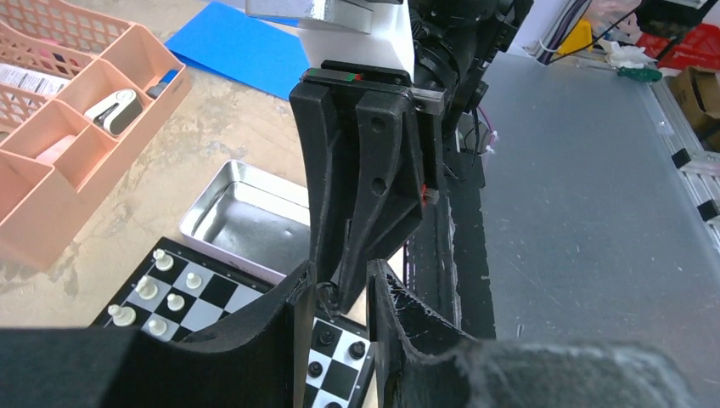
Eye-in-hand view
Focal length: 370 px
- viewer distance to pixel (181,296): 39.1 cm
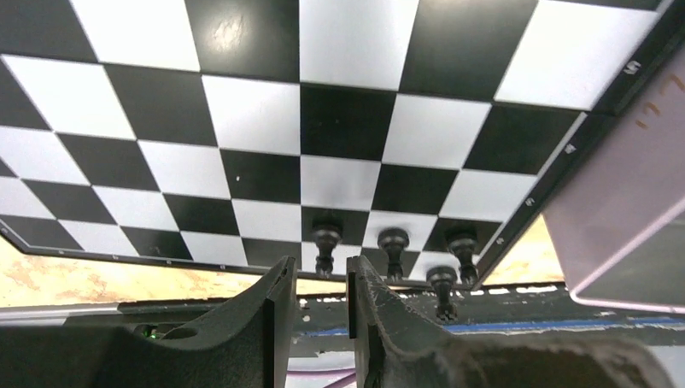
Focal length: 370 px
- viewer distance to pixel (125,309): 32.3 cm
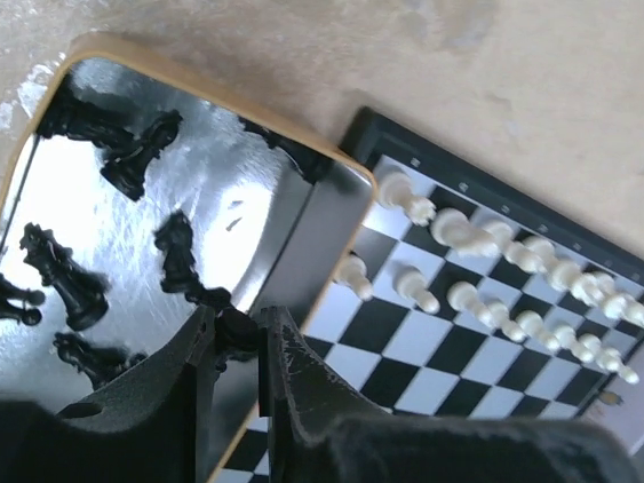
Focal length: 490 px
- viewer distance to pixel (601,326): 33.5 cm
